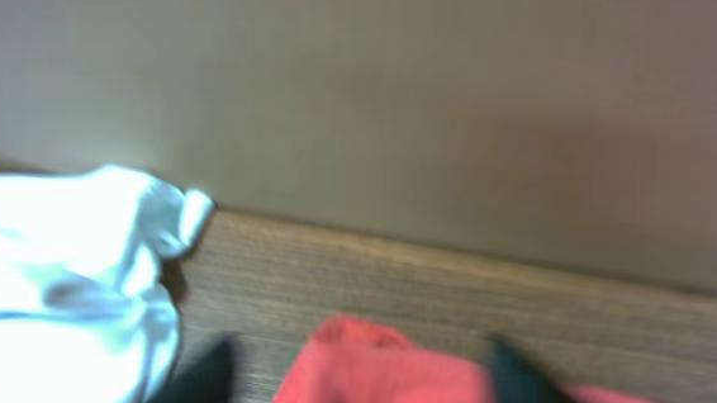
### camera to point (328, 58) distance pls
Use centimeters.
12.5

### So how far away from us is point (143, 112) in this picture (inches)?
6.3

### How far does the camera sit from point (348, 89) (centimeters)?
13.2

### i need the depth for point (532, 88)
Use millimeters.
119

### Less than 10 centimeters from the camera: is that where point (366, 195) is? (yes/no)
no

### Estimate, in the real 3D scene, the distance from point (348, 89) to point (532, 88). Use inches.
2.2

